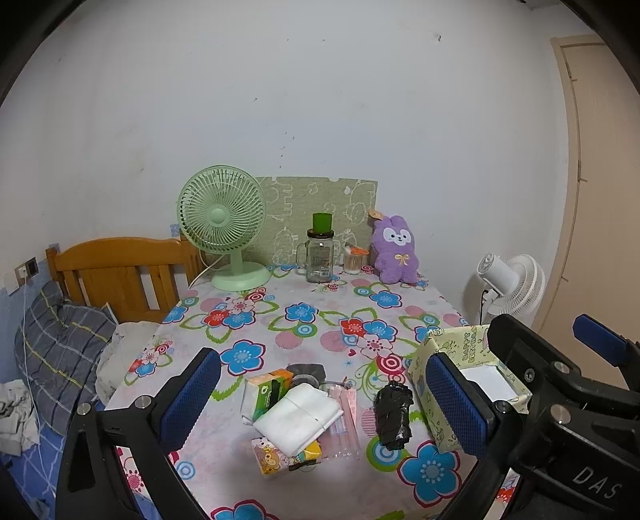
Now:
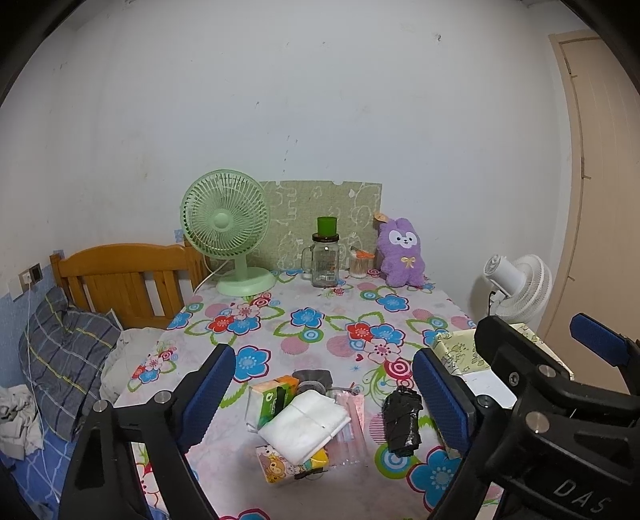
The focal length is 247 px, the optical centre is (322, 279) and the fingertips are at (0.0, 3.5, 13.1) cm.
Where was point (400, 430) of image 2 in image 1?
[391, 424]
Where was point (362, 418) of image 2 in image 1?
[354, 412]
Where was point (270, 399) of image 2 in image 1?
[265, 391]
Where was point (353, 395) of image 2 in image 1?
[345, 389]
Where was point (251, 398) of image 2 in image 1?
[247, 391]
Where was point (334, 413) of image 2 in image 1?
[327, 406]
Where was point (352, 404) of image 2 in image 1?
[344, 398]
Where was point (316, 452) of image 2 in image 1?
[309, 444]
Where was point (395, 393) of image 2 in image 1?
[386, 388]
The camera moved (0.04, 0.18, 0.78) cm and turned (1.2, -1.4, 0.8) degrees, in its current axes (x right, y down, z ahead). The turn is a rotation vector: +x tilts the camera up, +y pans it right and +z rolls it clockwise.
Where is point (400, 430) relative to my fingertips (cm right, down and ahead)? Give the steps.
Same point in image 1: (391, 424)
Lens distortion: too large to triangulate
Depth: about 25.2 cm
Right of the camera: about 9.6 cm
Down from the camera: about 18.6 cm
From the fingertips = (right, down, depth) - fingertips = (9.6, 18.6, 25.2) - (0.0, 3.5, 13.1) = (9.6, 15.1, 12.1) cm
Between the fingers? no
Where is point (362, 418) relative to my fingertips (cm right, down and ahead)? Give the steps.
Same point in image 1: (354, 412)
Lens distortion: too large to triangulate
Depth: about 29.1 cm
Right of the camera: about 5.4 cm
Down from the camera: about 18.6 cm
From the fingertips = (right, down, depth) - fingertips = (5.4, 18.6, 29.1) - (0.0, 3.5, 13.1) = (5.4, 15.1, 16.0) cm
Between the fingers? no
